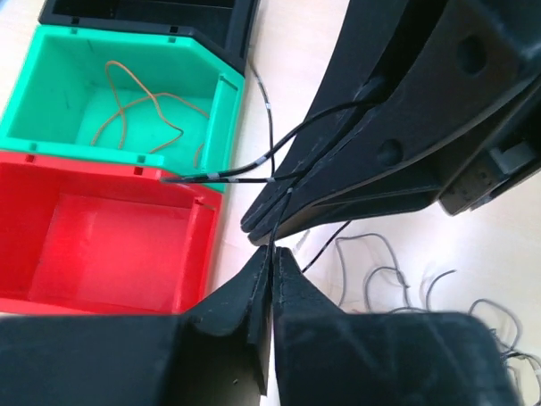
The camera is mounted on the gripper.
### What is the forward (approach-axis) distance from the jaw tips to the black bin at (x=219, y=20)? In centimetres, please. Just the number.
33.7

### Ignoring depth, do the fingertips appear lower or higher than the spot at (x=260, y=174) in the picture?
lower

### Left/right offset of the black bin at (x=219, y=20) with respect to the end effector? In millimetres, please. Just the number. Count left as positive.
+72

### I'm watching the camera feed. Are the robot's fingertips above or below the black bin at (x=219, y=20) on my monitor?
below

